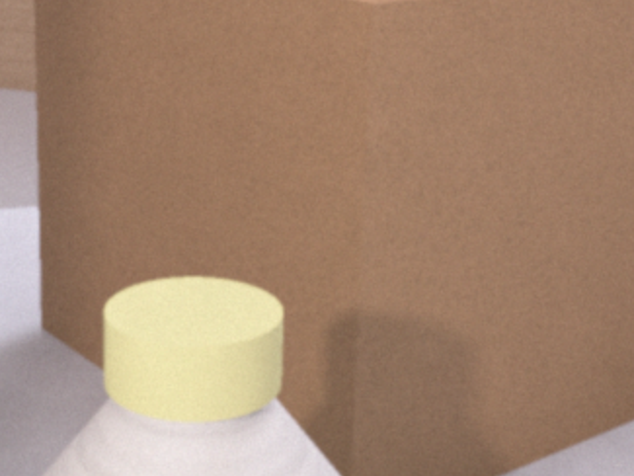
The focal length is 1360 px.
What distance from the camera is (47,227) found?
561 mm

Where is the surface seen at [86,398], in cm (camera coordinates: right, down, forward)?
(-8.8, 6.1, 52.2)

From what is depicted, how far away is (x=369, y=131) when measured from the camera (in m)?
0.395

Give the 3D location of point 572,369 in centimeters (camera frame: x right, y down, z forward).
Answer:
(9.0, 4.6, 49.1)

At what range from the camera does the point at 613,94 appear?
464 millimetres

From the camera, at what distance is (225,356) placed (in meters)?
0.218

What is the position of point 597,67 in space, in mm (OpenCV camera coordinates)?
(93, -57, 454)

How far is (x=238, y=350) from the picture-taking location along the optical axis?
0.718 feet

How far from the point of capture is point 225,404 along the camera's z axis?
8.69 inches

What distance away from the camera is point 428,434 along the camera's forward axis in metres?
0.450

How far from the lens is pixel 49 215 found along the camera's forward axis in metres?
0.558

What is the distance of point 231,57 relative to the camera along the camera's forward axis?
439mm

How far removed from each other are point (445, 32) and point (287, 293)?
0.099m
